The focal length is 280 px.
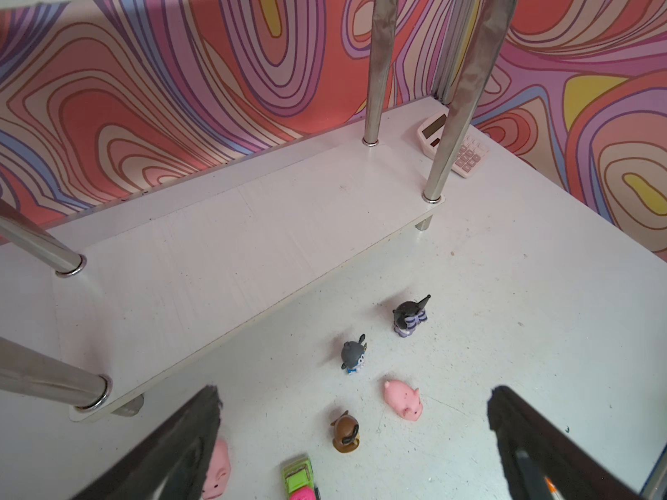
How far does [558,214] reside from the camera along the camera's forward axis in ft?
1.652

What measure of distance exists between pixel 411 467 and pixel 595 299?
370mm

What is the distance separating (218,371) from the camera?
35.5 centimetres

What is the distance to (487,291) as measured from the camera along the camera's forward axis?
1.357ft

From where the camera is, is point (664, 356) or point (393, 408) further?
point (664, 356)

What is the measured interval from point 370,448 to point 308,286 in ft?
0.595

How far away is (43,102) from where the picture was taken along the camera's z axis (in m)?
0.408

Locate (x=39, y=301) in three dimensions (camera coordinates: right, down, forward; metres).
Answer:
(-0.392, 0.065, 0.407)

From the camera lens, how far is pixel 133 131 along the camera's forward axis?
483 millimetres

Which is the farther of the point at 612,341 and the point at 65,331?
the point at 612,341

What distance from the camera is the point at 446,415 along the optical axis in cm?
32.4

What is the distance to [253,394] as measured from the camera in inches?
13.42

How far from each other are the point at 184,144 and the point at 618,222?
86.7cm

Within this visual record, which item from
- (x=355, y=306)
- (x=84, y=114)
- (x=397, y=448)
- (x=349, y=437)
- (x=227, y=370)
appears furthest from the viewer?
(x=84, y=114)

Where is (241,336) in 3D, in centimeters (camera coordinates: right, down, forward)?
(-11.9, 10.5, 37.9)

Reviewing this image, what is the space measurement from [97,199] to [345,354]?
50.9cm

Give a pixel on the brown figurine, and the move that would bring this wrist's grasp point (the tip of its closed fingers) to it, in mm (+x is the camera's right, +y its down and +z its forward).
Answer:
(344,431), offset (5, 121, 187)

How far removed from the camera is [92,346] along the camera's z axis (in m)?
0.306
